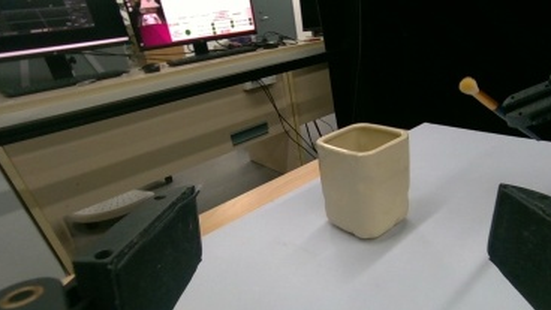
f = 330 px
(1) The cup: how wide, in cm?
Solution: 9.3 centimetres.
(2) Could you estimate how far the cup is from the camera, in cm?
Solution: 34.4 centimetres.
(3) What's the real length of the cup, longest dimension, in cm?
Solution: 13.4 centimetres.
